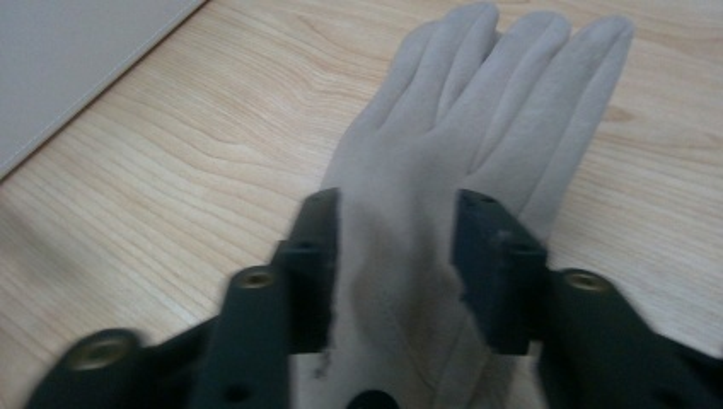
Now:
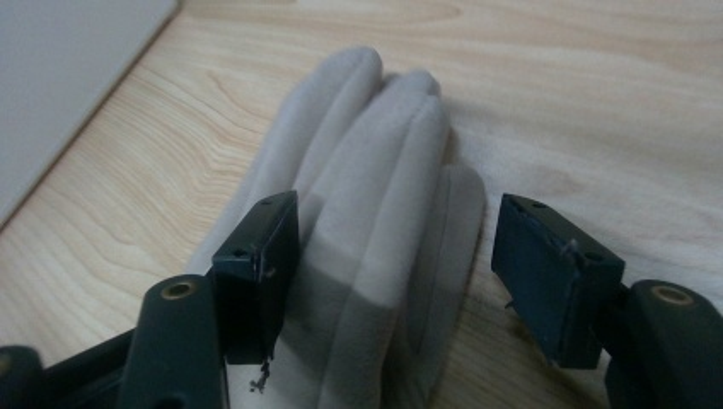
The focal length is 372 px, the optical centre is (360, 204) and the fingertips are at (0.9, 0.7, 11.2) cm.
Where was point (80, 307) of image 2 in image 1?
[184, 192]
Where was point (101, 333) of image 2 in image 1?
[215, 212]
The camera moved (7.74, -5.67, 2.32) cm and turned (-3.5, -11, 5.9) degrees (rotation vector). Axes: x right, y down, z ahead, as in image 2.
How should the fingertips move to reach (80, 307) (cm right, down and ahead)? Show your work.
Same point in image 1: (184, 192)
Lens distortion: small
Corrected for the turn = (184, 192) rotated by (3.5, 11, -5.9) degrees = (263, 184)
Shift in x = 263 − 80 = 183 px
Pixels from centre = 263 − 360 = -97 px
Depth = (focal length × move right − pixels from centre × move ahead) ÷ shift = (372 × 7.74 − (-97) × 2.32) ÷ 183 = (2879.28 − (-225.04)) ÷ 183 = 3104.32 ÷ 183 = 17.0 cm
Right of the camera ≈ -13.0 cm
Down from the camera ≈ 4.8 cm
Offset = (right, down, depth) − fingertips = (-13.0, 4.8, 17.0) − (0.9, 0.7, 11.2) = (-13.9, 4.1, 5.8) cm
Would closing now pinch that exact spot? no
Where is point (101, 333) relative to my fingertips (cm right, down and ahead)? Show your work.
Same point in image 1: (215, 212)
Lens distortion: small
Corrected for the turn = (215, 212) rotated by (3.5, 11, -5.9) degrees = (293, 200)
Shift in x = 293 − 101 = 192 px
Pixels from centre = 293 − 360 = -67 px
Depth = (focal length × move right − pixels from centre × move ahead) ÷ shift = (372 × 7.74 − (-67) × 2.32) ÷ 192 = (2879.28 − (-155.44)) ÷ 192 = 3034.72 ÷ 192 = 15.8 cm
Right of the camera ≈ -11.1 cm
Down from the camera ≈ 5.6 cm
Offset = (right, down, depth) − fingertips = (-11.1, 5.6, 15.8) − (0.9, 0.7, 11.2) = (-12.0, 4.9, 4.6) cm
Would closing now pinch that exact spot? no
